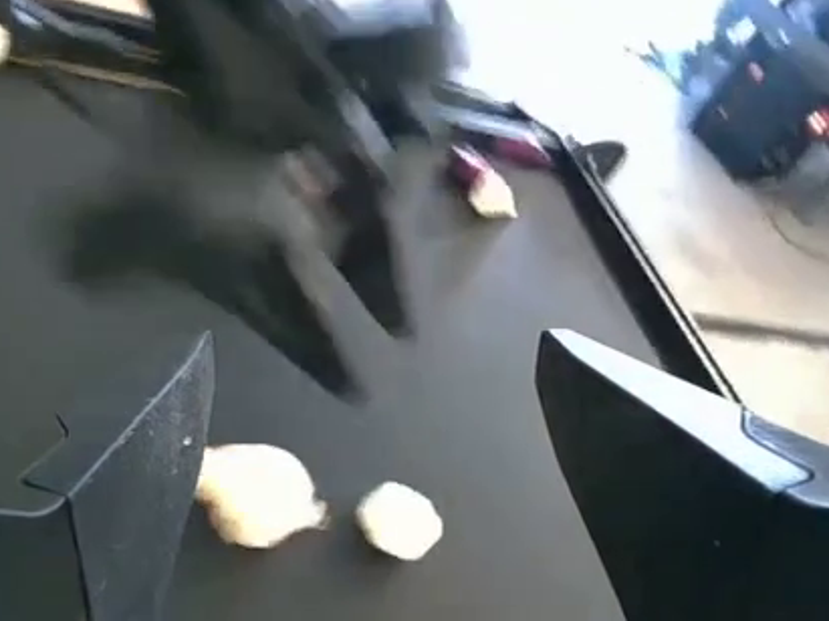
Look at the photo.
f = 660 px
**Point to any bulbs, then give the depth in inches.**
(257, 497), 11.6 inches

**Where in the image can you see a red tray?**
not in this picture

